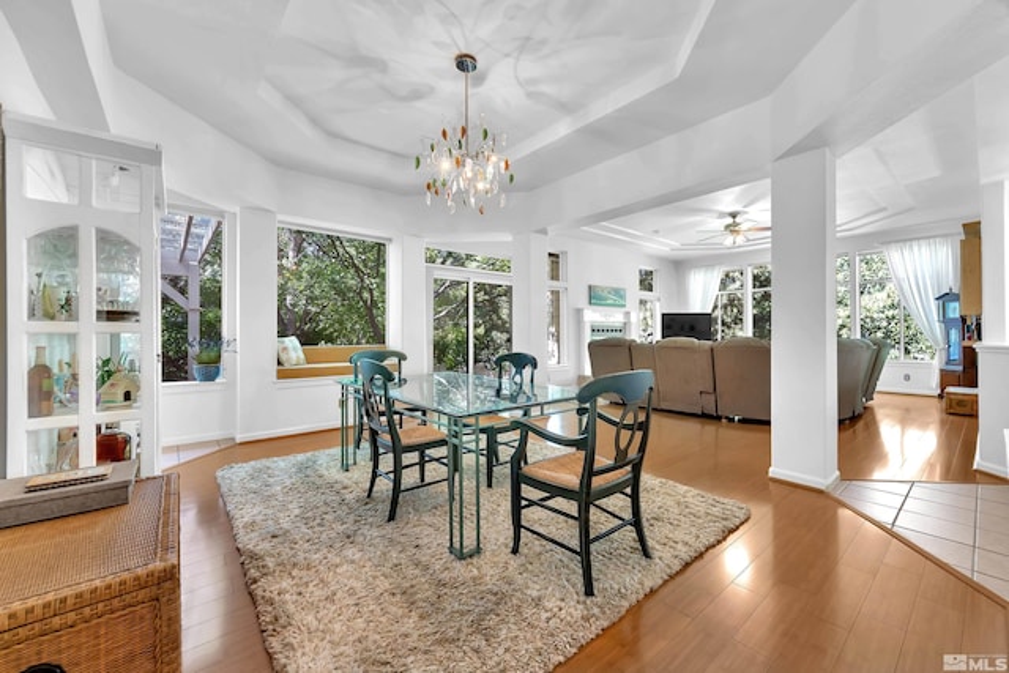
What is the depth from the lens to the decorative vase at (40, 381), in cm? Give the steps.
Edge pixels: (41, 345), (40, 417)
True span across the line of sight ≈ 26.1 cm
Span in the image = √((41 − 40)² + (417 − 345)²) = 72 px
Focal length ≈ 440 px
Depth = focal length × true span ÷ span in the image = 440 × 26.1 ÷ 72 = 159.5 cm
